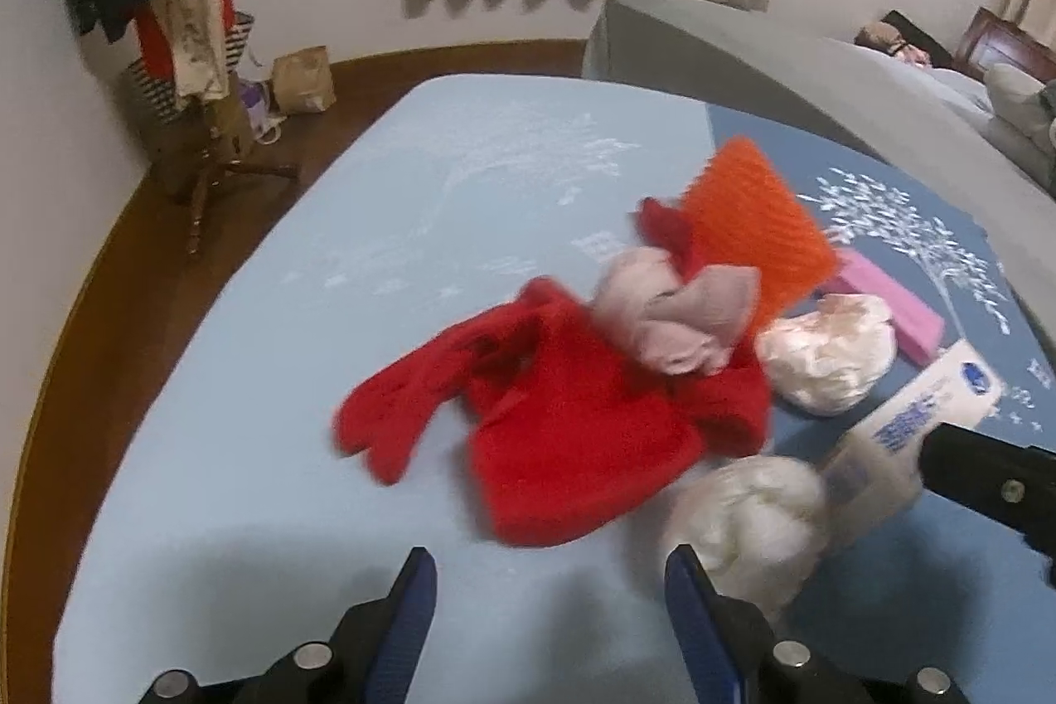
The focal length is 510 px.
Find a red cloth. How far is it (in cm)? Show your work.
Position in the image: (580, 434)
Opposite edges: (500, 306), (604, 522)
Span in pixels = √((604 - 500)² + (522 - 306)²) = 240 px
Physical span ≈ 8.4 cm
Distance = focal length · physical span / span in pixels = 510 · 8.4 / 240 = 17.9 cm
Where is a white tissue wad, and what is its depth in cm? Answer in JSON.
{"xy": [755, 520], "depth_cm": 13.0}
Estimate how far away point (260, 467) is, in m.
0.17
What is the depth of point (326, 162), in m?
1.30
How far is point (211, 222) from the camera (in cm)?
110.2
